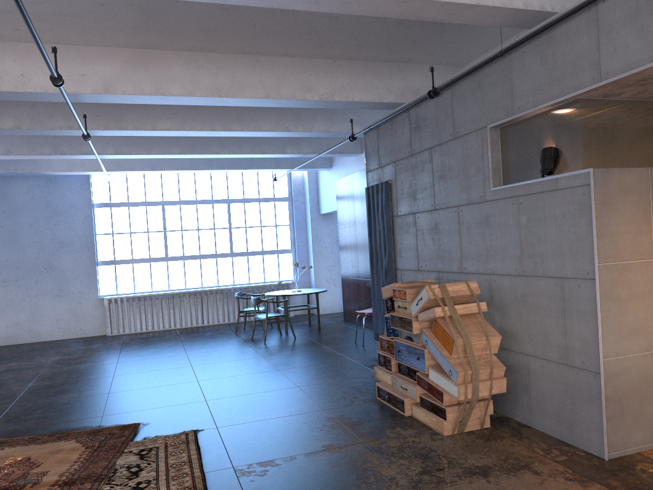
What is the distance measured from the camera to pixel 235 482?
13.7 ft

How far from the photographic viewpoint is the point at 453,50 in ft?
22.4

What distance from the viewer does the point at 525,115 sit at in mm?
4877

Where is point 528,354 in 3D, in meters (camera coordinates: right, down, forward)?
(1.56, 0.85, 4.93)

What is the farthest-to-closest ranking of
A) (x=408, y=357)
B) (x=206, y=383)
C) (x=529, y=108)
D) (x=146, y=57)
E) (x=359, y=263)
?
(x=359, y=263) → (x=206, y=383) → (x=146, y=57) → (x=408, y=357) → (x=529, y=108)

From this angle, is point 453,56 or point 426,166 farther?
point 453,56

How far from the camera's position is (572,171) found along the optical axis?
428 centimetres

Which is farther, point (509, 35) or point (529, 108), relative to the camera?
point (509, 35)

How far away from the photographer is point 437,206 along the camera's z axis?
6.28 meters

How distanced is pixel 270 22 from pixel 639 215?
3880mm

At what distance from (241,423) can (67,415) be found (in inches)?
86.2

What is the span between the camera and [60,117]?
7.52 meters

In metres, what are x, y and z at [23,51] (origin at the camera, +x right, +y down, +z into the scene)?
(-3.34, -2.10, 5.77)

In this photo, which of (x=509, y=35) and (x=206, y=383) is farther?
(x=206, y=383)

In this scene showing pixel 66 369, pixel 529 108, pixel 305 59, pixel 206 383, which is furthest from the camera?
pixel 66 369

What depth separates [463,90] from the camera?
563 cm

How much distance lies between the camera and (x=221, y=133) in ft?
27.6

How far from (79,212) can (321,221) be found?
18.2ft

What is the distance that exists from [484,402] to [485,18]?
325 centimetres

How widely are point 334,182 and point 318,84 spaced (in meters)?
6.04

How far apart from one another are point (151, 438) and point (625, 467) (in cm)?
405

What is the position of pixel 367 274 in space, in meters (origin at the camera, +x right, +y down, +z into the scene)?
(0.34, 0.33, 11.21)

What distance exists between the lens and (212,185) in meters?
13.7
